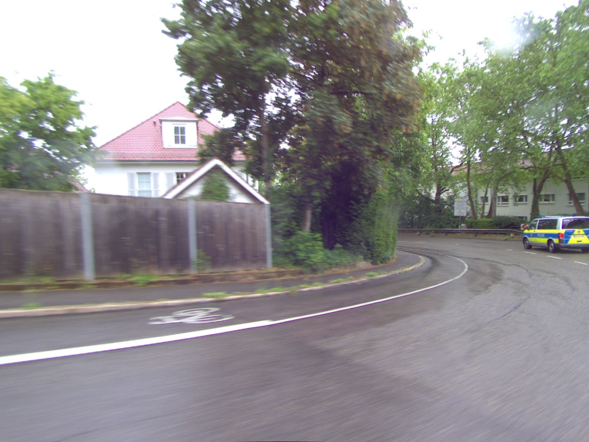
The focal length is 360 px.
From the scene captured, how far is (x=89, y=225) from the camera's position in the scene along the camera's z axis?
24.9 ft

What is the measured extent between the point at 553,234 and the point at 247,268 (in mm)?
18782

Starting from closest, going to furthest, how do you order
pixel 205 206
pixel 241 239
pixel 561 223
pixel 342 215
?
1. pixel 205 206
2. pixel 241 239
3. pixel 342 215
4. pixel 561 223

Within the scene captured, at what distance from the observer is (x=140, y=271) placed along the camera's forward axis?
8.13m

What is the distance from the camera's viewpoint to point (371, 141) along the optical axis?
1064cm

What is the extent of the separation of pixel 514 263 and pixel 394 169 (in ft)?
22.0

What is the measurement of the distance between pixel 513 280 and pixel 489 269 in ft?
9.27

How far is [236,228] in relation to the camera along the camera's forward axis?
9718 mm

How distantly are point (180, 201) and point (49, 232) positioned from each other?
2.75 m

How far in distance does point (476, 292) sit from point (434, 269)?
5121 millimetres

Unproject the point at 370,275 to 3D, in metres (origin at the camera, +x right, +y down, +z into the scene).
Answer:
(2.35, 1.63, 11.29)

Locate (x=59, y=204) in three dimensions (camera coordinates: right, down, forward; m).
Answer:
(-4.83, -0.33, 7.30)

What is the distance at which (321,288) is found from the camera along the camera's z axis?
914 centimetres

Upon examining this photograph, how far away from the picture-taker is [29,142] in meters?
14.5

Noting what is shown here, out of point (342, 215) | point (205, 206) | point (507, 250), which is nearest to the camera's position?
point (205, 206)

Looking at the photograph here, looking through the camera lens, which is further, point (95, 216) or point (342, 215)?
point (342, 215)

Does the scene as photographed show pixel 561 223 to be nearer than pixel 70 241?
No

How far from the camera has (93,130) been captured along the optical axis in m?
16.9

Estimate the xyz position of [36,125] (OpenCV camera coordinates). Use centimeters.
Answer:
(-1032, -368, 1419)

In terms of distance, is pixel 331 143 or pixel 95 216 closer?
pixel 95 216

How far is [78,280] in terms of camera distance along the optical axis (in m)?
7.33

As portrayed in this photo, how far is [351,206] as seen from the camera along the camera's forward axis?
14.0m

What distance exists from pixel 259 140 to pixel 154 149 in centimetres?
1351
